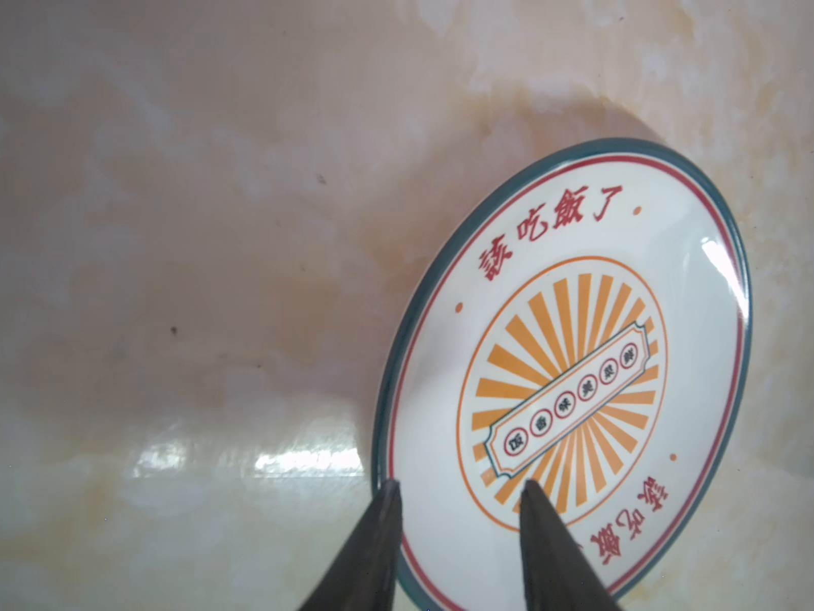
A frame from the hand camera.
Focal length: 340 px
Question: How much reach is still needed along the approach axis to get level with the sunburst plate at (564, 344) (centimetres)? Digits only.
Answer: 6.6

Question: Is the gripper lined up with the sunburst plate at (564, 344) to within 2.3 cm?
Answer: no

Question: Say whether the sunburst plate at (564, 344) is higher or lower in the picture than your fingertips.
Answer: higher

